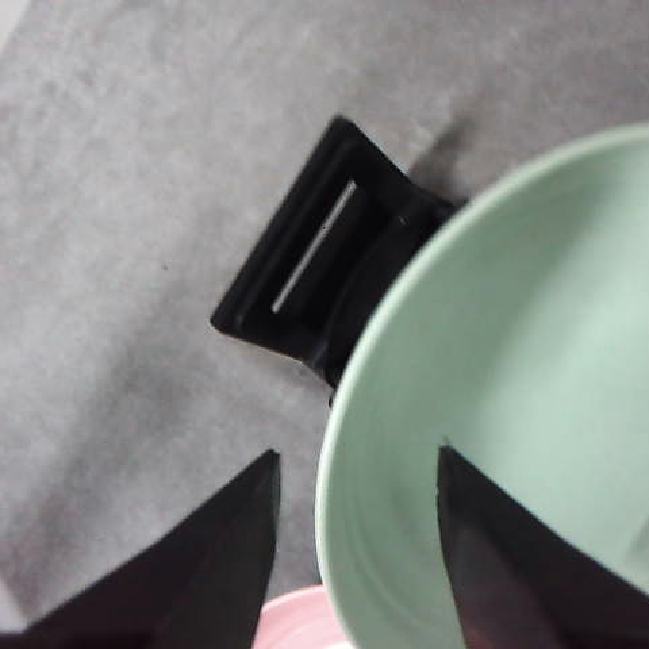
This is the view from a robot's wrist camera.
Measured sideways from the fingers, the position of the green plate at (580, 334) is 7.5 cm to the right.
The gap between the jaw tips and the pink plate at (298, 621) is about 22.0 cm.
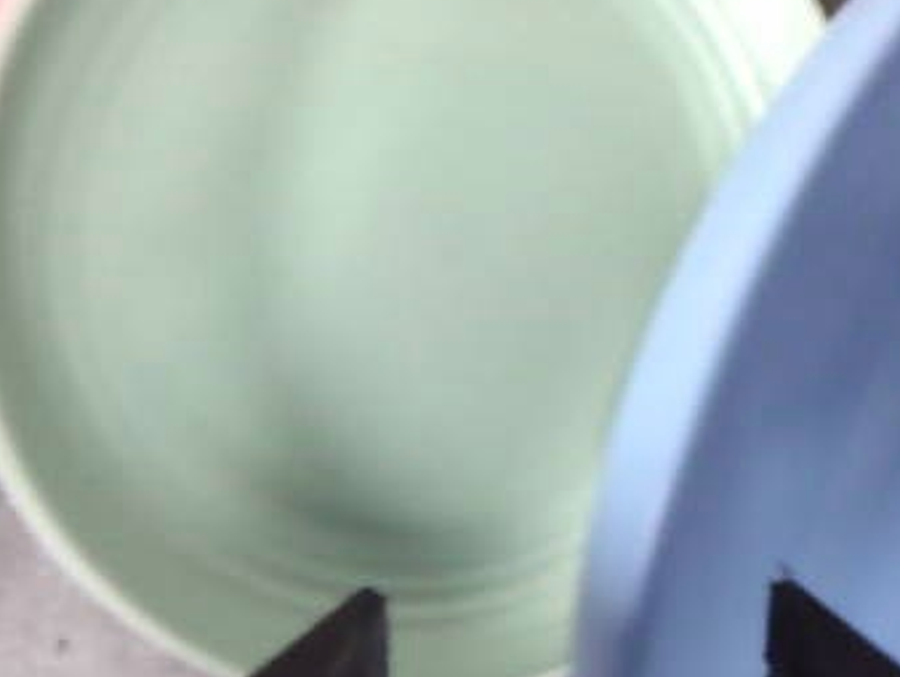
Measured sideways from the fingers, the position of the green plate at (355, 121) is 4.9 cm to the left.
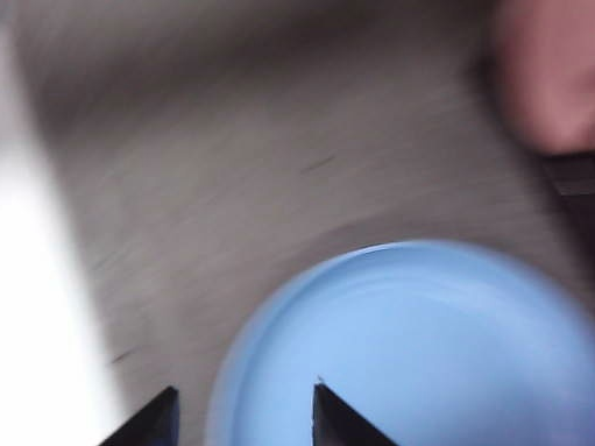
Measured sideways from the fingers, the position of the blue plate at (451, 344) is 10.6 cm to the right.
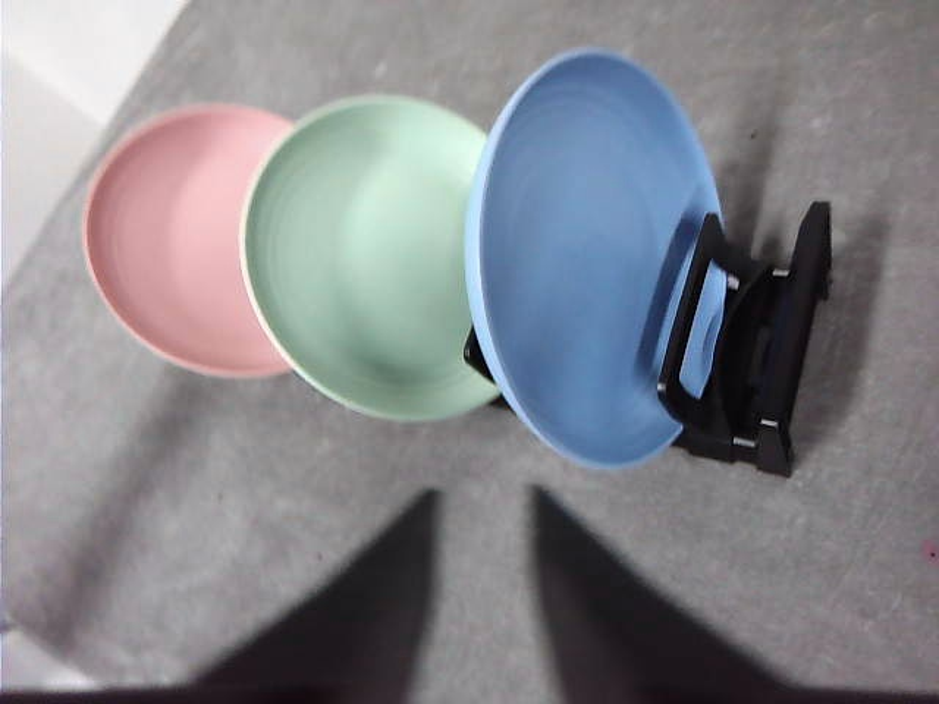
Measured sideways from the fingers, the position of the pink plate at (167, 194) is 22.7 cm to the left.
